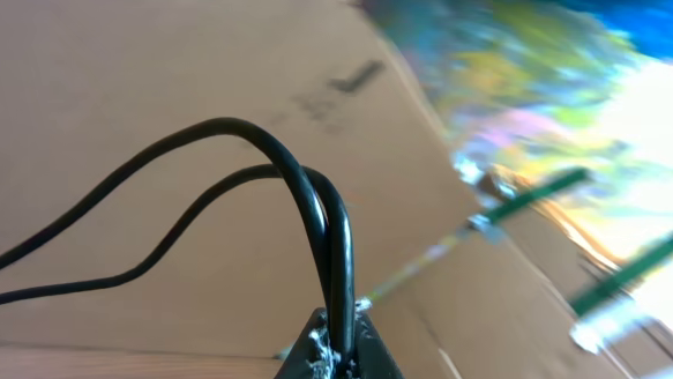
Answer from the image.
Which of the spot at x=399, y=195 and the spot at x=125, y=60 is at the front, depth-wise?
(A) the spot at x=399, y=195
(B) the spot at x=125, y=60
Answer:
B
If I'm looking through this camera, how far away is the spot at x=526, y=364?
(A) 183 mm
(B) 387 mm
(C) 820 mm
(D) 86 mm
Answer:
C
Estimate depth: the spot at x=209, y=7.
(A) 714 mm
(B) 403 mm
(C) 1264 mm
(D) 2237 mm
Answer:
B
How far is the spot at x=399, y=195 from the spot at x=470, y=101?
(A) 495 mm
(B) 299 mm
Answer:
A
Let me know whether the spot at x=446, y=27 is farther from the camera than 2000 mm.
(A) No
(B) Yes
Answer:
A
Let me know the depth of the spot at x=470, y=101.
(A) 1105 mm
(B) 4688 mm
(C) 2275 mm
Answer:
A
